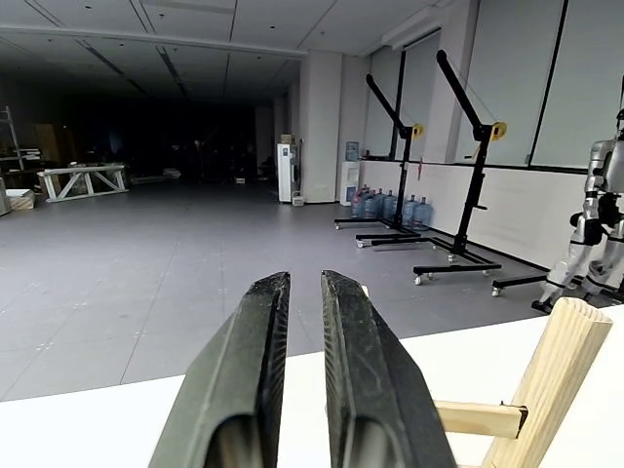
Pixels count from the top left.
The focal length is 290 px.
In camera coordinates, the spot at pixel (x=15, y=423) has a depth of 37.2 centimetres.
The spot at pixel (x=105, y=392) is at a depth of 42.8 centimetres.
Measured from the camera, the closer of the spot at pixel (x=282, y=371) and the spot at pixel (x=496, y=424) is the spot at pixel (x=282, y=371).
